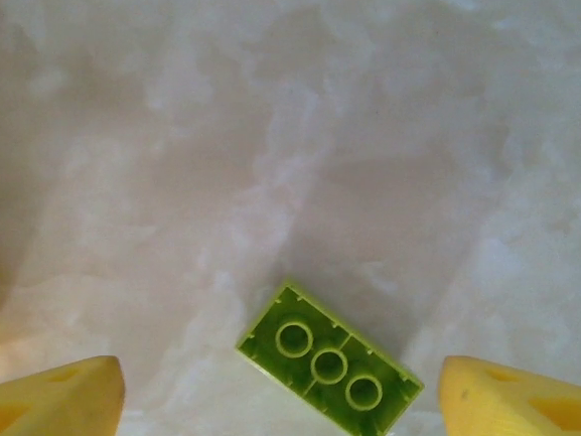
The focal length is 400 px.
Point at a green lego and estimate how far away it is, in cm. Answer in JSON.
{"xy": [329, 366], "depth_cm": 15.1}
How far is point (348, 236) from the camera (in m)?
0.165
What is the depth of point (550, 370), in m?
0.166
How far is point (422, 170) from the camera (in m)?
0.165
